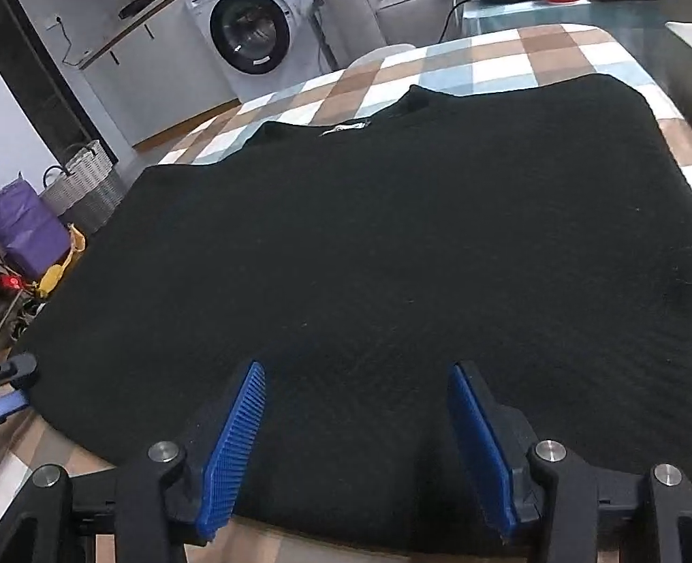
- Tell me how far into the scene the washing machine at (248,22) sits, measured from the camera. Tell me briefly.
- Approximately 188.1 centimeters.
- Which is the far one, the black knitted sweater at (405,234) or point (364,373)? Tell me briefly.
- Farther: the black knitted sweater at (405,234)
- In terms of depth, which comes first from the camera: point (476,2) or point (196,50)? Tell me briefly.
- Pretty sure it's point (476,2).
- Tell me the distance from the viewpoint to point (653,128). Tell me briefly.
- Looks like 19.8 centimeters.
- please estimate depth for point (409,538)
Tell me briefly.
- 12.8 centimeters, roughly.
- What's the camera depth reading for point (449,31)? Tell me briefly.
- 143.1 centimeters, roughly.
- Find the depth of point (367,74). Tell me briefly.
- Somewhere near 52.1 centimeters.
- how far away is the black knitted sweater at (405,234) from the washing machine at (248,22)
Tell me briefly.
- Approximately 219.6 centimeters.
